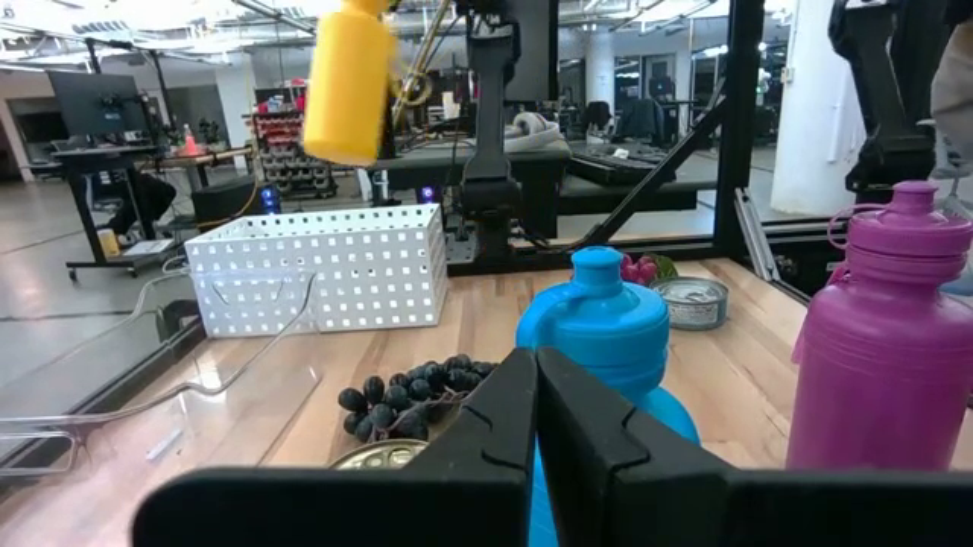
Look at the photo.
**Is the blue bottle on the left or right of the gripper as seen in the photo?
a: left
b: right**
b

